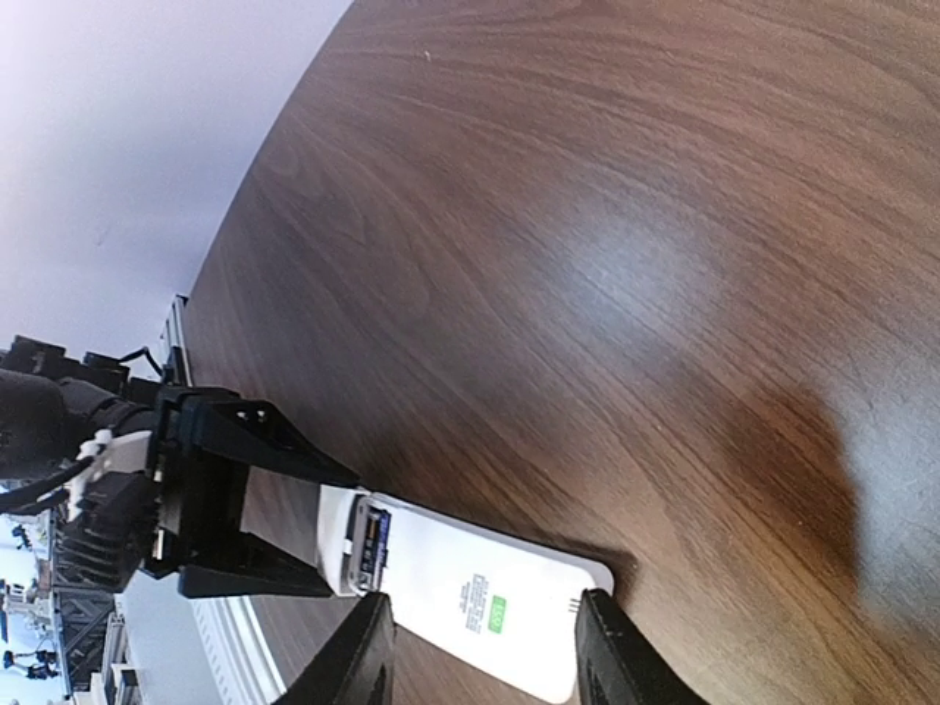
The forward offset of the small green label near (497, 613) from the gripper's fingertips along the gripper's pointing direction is 53 mm.
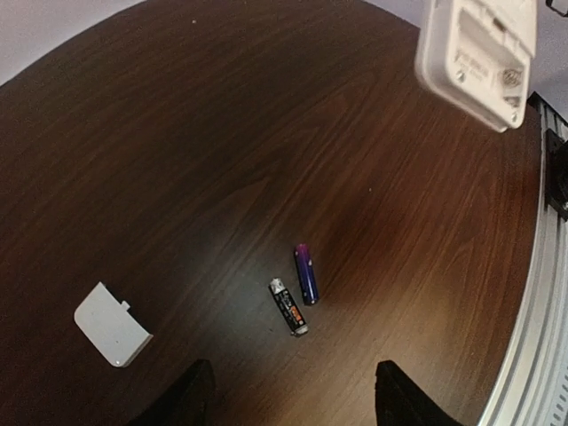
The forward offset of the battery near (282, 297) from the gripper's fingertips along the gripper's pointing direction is 97 mm.
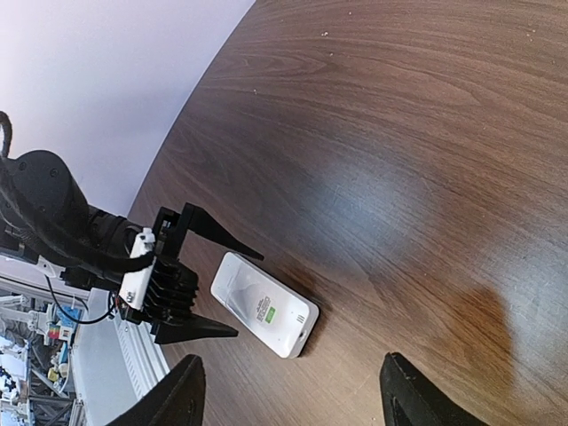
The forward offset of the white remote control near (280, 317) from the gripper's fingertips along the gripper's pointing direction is 133 mm.
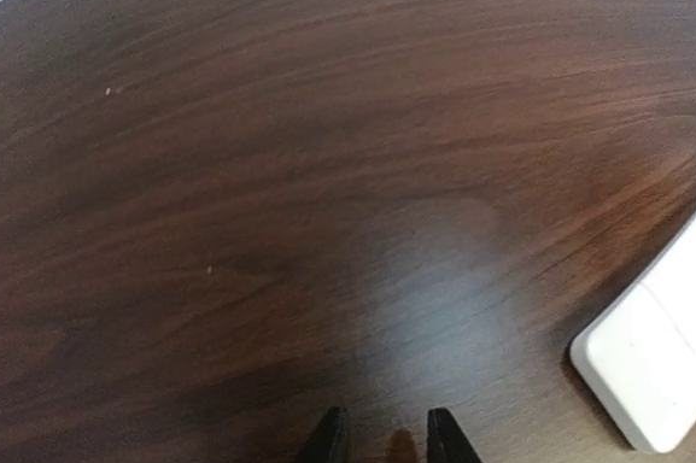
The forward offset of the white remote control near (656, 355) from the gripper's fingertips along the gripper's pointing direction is 20 mm.
